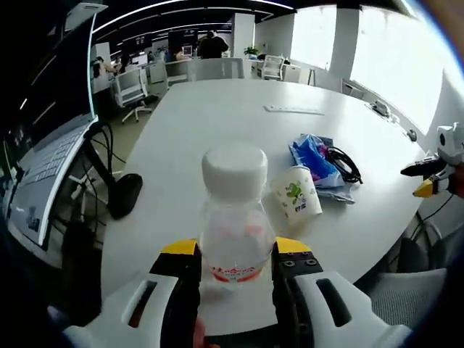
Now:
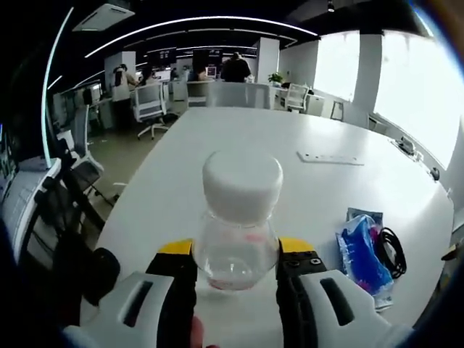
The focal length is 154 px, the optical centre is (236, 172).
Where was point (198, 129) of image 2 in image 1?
[185, 99]
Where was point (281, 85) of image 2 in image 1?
[257, 57]
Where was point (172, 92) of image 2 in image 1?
[150, 75]
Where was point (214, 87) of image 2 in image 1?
[192, 65]
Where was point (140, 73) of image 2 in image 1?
[114, 62]
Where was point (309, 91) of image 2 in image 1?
[285, 61]
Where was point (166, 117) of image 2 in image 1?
[147, 99]
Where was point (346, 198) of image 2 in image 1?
[302, 132]
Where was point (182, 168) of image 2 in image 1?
[178, 123]
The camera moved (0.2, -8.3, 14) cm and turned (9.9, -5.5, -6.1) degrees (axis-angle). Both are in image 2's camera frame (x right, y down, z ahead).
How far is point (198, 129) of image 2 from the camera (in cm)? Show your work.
In image 1: (185, 99)
Lens distortion: too large to triangulate
Depth ≈ 55.0 cm
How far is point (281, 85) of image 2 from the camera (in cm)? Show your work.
In image 1: (257, 57)
Lens distortion: too large to triangulate
Depth ≈ 300.2 cm
